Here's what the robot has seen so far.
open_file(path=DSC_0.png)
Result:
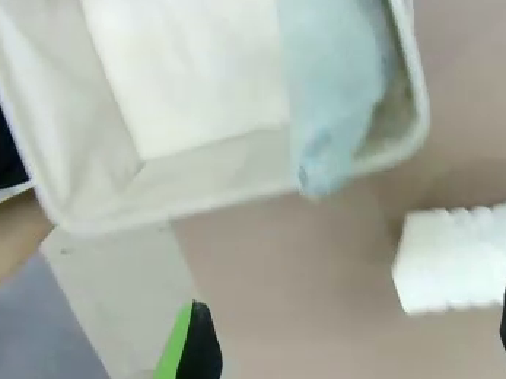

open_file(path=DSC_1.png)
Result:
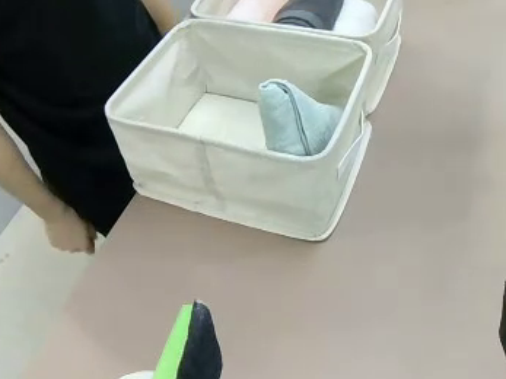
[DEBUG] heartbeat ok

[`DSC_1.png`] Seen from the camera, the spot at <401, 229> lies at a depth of 0.654 m.
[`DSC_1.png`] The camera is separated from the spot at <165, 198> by 0.672 m.
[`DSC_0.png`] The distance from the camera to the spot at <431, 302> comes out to 0.416 m.
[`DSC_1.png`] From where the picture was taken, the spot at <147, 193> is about 0.677 m away.
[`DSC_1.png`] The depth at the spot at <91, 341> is 0.544 m.
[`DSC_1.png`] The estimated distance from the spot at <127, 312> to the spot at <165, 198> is 0.164 m.
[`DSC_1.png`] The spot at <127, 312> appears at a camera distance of 0.569 m.
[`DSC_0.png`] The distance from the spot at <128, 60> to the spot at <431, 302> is 0.327 m.
